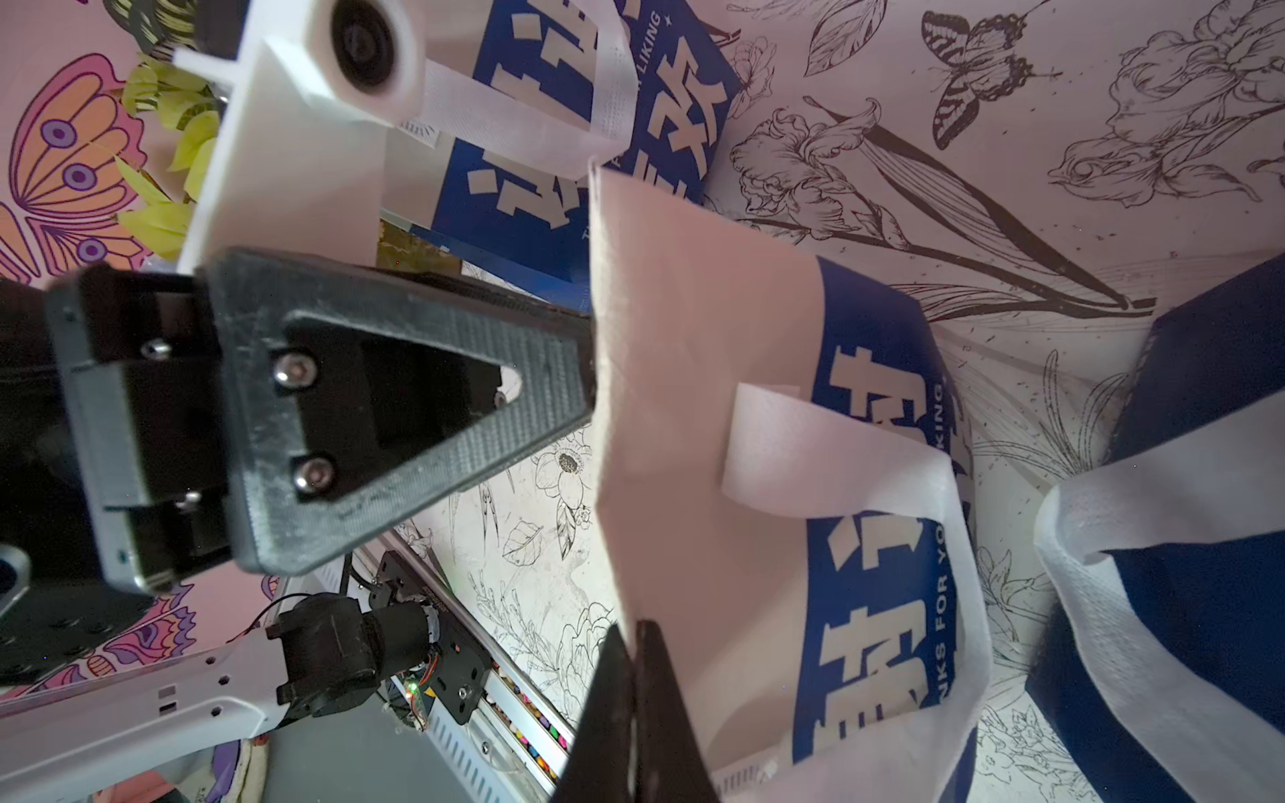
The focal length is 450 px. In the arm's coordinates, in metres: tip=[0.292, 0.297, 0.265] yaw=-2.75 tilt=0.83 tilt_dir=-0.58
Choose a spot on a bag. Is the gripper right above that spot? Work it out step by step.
Bag: pixel (823, 670)
Going straight down, the gripper lands at: (828, 539)
Offset right in the picture ≈ 0.024 m
Offset up in the picture ≈ -0.020 m
Picture right, in the arm's axes = (cos(yaw), sin(yaw)) = (cos(-2.75), sin(-2.75)) = (-0.924, -0.382)
Picture up, in the arm's axes = (-sin(yaw), cos(yaw)) = (0.382, -0.924)
Move = offset right × picture right + offset up × picture up = 0.024 × (-0.924, -0.382) + (-0.020) × (0.382, -0.924) = (-0.030, 0.009) m
Goal = tip + move = (0.292, 0.297) + (-0.030, 0.009) = (0.262, 0.306) m
Distance to move = √((-0.030)² + 0.009²) = 0.031 m
Lined up (within 0.02 m)? 0.031 ≥ 0.02, so no
